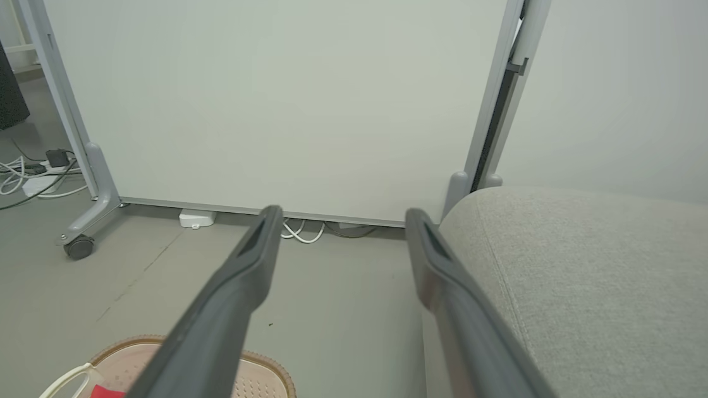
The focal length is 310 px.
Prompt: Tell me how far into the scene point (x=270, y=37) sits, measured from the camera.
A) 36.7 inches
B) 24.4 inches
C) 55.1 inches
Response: B

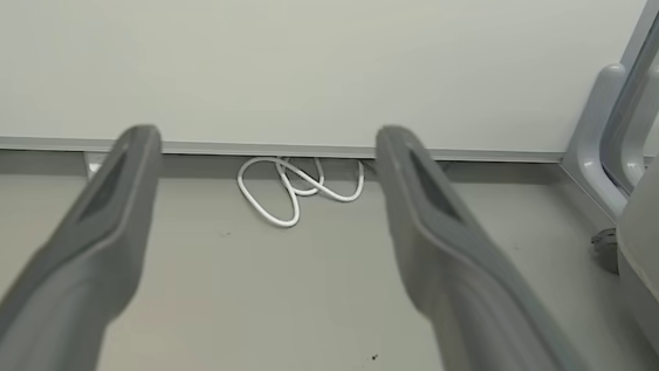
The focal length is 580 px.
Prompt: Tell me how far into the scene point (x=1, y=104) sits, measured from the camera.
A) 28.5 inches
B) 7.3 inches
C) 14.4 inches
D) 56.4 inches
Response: A

